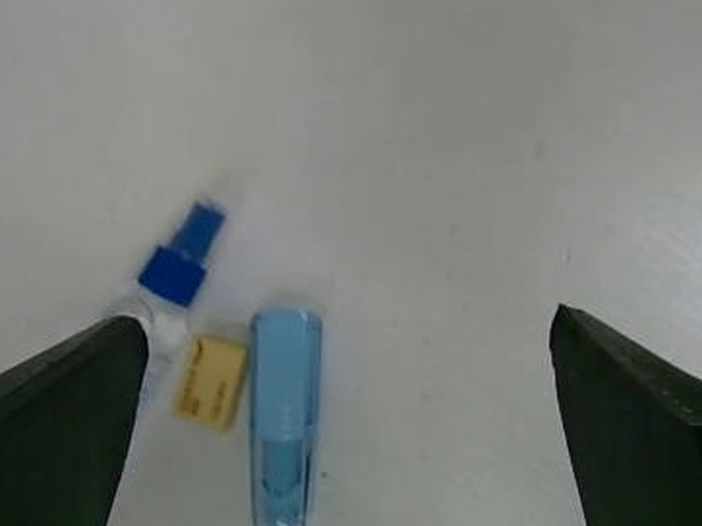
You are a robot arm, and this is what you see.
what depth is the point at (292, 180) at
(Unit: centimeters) 30.4 cm.
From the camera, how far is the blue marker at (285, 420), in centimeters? 28.4 cm.
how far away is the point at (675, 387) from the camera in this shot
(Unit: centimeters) 10.1 cm.
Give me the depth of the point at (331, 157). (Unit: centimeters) 30.2 cm.
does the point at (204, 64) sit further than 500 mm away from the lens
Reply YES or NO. NO.
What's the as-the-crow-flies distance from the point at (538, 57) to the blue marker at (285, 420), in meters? 0.168 m.
